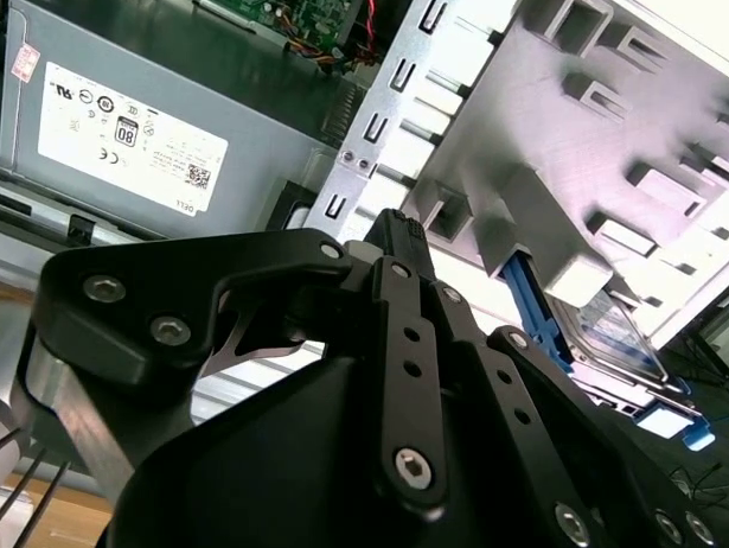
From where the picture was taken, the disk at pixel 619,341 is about 12.3 inches away.
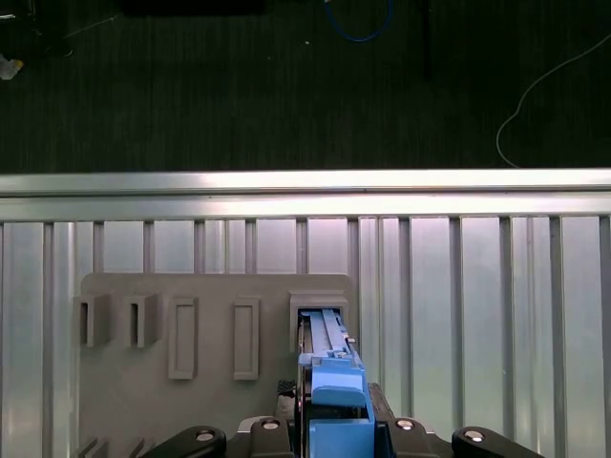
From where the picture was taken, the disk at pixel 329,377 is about 4.7 inches away.
